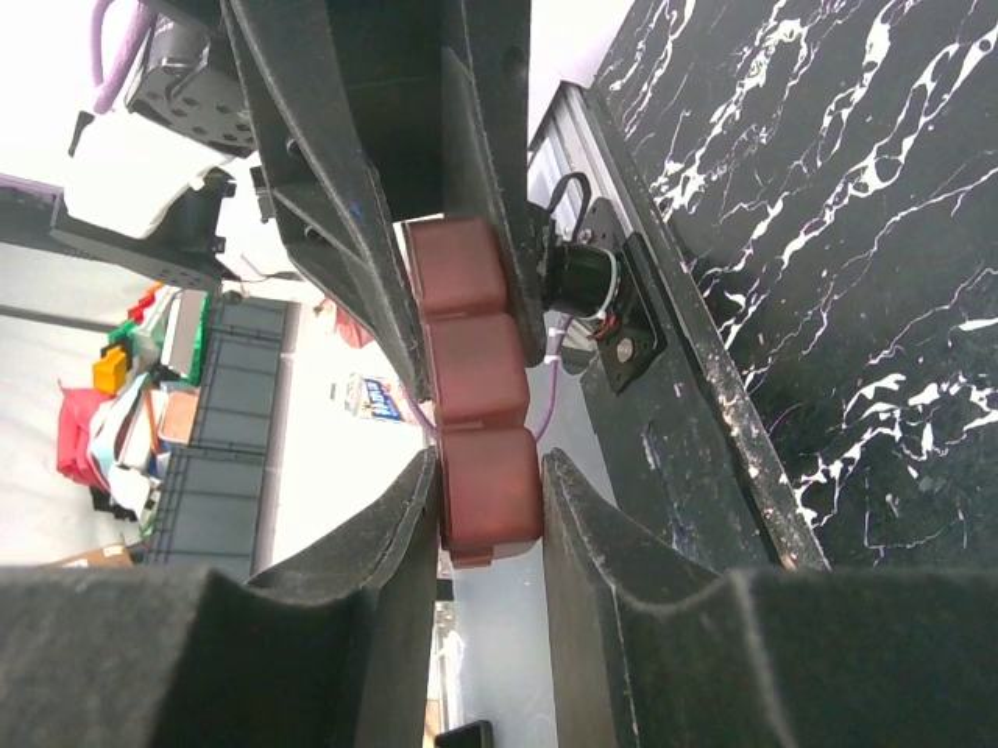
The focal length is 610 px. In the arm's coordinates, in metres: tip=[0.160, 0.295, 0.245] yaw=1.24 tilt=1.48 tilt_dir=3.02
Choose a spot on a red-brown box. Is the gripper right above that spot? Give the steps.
Red-brown box: pixel (476, 366)
Where the gripper would land: right of the picture
Offset right in the picture ≈ 0.014 m, ignoring height (the point only appears left of the landing spot because of the viewpoint)
Offset up in the picture ≈ 0.017 m
Picture right, in the arm's axes = (cos(yaw), sin(yaw)) = (cos(1.24), sin(1.24)) = (0.325, 0.946)
Picture up, in the arm's axes = (-sin(yaw), cos(yaw)) = (-0.946, 0.325)
Move = offset right × picture right + offset up × picture up = 0.014 × (0.325, 0.946) + 0.017 × (-0.946, 0.325) = (-0.012, 0.019) m
New position = tip + move = (0.160, 0.295) + (-0.012, 0.019) = (0.148, 0.314) m
Length of the move = √((-0.012)² + 0.019²) = 0.022 m
Lined up (within 0.02 m)? 0.022 ≥ 0.02, so no
